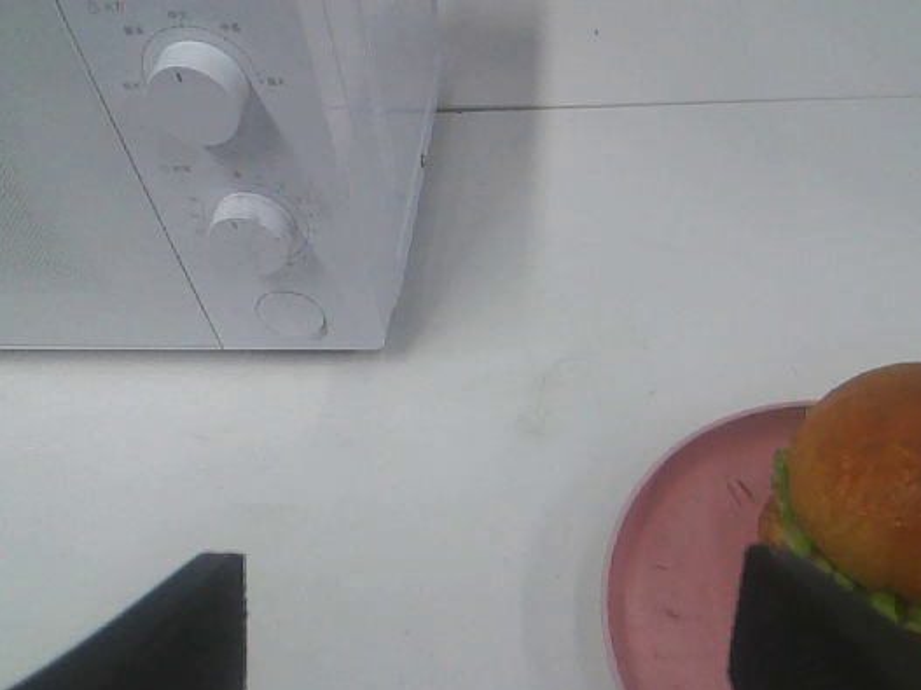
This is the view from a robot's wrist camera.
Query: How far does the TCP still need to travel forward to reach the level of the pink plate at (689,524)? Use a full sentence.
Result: The forward distance from the fingertips along the gripper's axis to the pink plate is 25.1 centimetres.
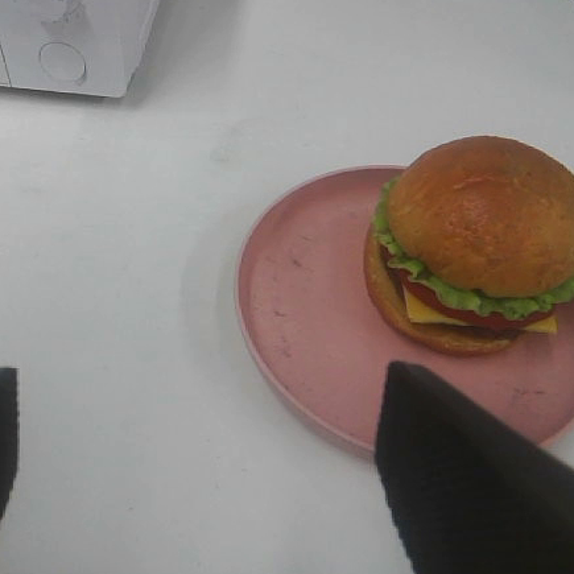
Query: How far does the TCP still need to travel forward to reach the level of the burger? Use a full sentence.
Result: The forward distance from the fingertips along the gripper's axis to the burger is 21.4 centimetres.
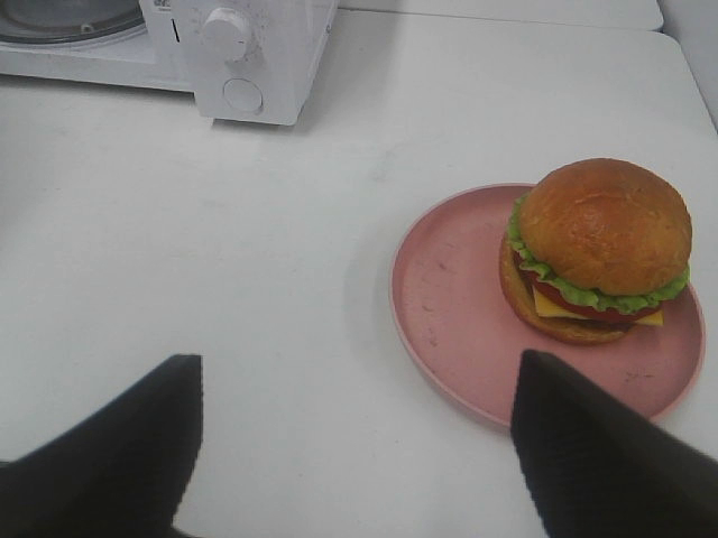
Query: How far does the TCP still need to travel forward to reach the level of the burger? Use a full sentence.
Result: The forward distance from the fingertips along the gripper's axis to the burger is 21.4 centimetres.
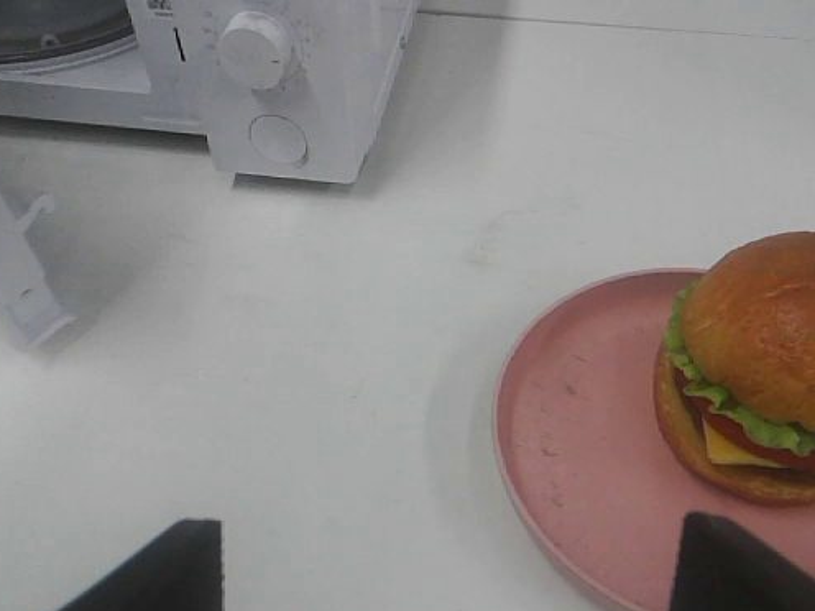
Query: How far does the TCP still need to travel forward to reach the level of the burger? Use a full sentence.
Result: The forward distance from the fingertips along the gripper's axis to the burger is 21.4 centimetres.
